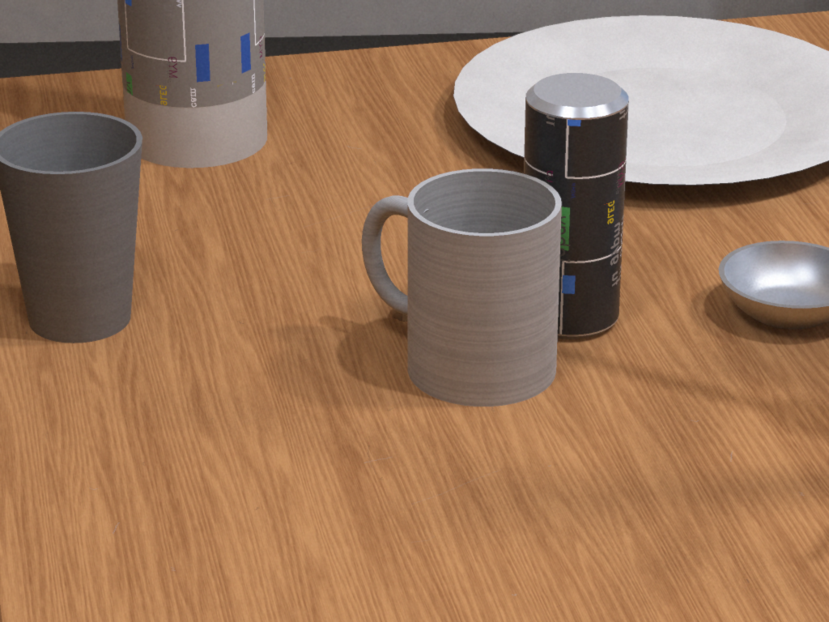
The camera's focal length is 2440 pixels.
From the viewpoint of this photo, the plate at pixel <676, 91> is 1.6 m away.
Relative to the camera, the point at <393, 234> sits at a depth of 1.4 m.
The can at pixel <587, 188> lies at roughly 1.3 m from the camera.
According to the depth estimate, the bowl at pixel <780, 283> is 1.3 m from the camera.
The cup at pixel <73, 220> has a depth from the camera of 1.3 m.
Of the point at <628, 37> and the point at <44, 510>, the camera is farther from the point at <628, 37>.
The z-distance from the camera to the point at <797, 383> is 1.3 m.
